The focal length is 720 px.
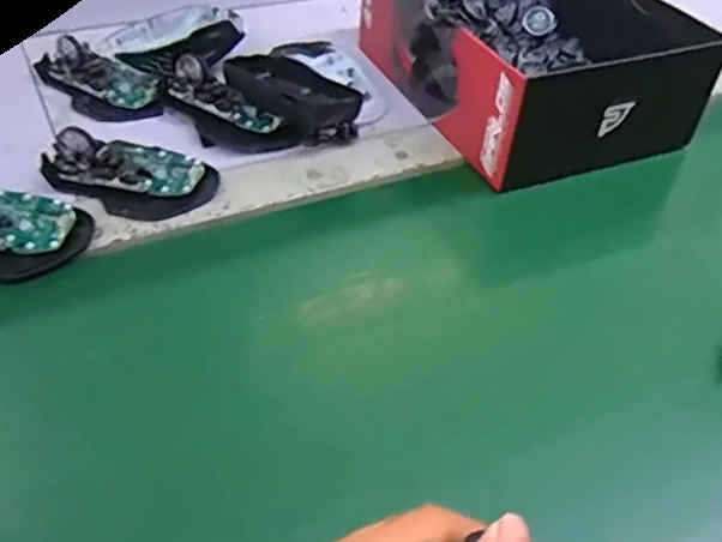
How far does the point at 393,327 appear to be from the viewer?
49.5 cm

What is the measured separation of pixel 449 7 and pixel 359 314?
0.30 meters

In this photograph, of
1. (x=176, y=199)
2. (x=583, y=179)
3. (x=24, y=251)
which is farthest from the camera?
(x=583, y=179)

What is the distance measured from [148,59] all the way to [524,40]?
32.8 centimetres

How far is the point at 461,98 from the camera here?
1.694 ft

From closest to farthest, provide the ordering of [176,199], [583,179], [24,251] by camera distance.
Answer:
[24,251] < [176,199] < [583,179]

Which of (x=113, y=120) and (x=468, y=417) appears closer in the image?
(x=468, y=417)

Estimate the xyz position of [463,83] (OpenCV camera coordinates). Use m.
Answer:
(0.073, -0.133, 0.508)

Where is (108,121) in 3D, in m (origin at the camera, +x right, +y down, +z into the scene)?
(-0.191, -0.113, 0.540)

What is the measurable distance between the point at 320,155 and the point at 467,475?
0.25 m

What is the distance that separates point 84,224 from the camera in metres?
0.45

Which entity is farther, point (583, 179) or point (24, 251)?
point (583, 179)

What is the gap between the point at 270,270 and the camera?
48.4 cm

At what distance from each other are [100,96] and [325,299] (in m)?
0.25

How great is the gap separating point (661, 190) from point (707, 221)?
0.199 feet

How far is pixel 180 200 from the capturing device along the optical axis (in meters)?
0.47

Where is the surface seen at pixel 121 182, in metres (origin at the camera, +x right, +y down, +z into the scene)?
(-0.158, -0.058, 0.473)

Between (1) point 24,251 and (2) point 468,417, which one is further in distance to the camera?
(2) point 468,417

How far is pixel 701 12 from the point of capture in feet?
2.69

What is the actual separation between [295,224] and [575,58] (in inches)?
12.65

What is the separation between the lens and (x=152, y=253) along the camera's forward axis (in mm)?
454

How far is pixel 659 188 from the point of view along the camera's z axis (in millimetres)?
548

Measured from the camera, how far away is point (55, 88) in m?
0.56
